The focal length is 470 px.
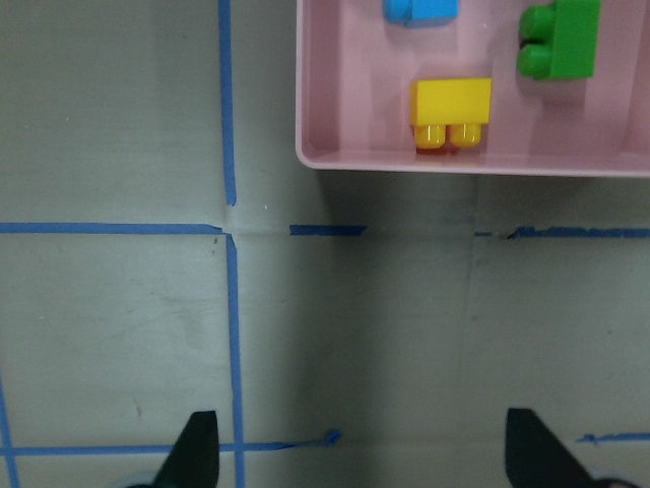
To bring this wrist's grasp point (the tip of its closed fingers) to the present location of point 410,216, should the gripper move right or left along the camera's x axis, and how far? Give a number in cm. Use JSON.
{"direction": "right", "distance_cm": 6.8}

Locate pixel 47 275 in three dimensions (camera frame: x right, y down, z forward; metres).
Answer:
(-0.267, 0.028, 0.447)

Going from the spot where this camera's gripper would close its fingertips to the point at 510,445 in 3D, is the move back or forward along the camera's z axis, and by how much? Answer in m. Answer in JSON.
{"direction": "back", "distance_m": 0.018}

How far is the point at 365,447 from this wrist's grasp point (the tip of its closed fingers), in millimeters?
388

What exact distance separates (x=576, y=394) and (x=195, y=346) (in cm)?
41.0

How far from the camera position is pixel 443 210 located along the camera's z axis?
45.6cm

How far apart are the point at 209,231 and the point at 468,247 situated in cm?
25.2

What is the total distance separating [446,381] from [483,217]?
0.585 feet

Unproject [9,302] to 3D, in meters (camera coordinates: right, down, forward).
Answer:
(-0.306, 0.054, 0.452)

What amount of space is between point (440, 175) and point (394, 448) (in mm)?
298

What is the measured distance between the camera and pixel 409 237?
0.46 meters

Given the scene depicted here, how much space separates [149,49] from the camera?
1.334 ft

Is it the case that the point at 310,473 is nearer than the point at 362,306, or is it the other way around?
the point at 362,306

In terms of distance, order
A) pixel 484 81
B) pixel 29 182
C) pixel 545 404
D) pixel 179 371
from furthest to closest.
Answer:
pixel 545 404 > pixel 179 371 > pixel 29 182 > pixel 484 81

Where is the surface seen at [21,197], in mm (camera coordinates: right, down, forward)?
(-280, -44, 429)

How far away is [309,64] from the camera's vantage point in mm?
408

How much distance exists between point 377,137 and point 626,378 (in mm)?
379

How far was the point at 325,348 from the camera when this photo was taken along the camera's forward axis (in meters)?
0.48

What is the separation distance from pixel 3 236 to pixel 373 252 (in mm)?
347

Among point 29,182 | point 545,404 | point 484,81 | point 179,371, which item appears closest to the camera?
point 484,81

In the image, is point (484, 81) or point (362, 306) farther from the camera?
point (362, 306)

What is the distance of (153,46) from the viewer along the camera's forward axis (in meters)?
0.41

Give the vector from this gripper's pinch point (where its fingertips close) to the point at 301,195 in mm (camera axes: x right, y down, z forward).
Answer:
(-37, -105, 284)

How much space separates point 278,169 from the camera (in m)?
0.44

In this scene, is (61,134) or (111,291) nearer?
(61,134)

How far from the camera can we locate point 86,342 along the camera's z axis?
46.5cm

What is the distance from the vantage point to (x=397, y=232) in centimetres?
45.8
